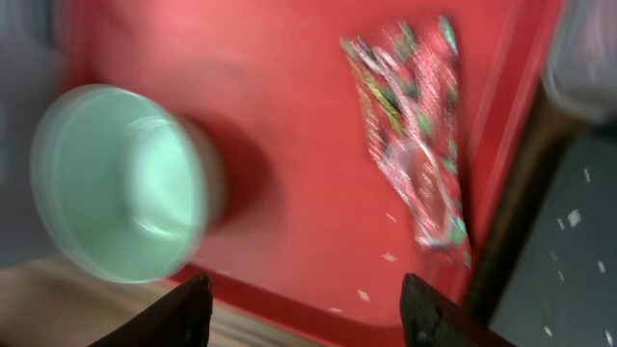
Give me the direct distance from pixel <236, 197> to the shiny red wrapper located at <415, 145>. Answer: 0.120m.
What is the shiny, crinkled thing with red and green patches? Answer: It looks like a crumpled wrapper.
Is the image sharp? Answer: No, the image is blurry, especially on the left.
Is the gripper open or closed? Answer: Open
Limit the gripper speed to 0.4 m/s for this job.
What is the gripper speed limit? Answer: 0.4 m/s
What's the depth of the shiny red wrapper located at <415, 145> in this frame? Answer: 0.178m.
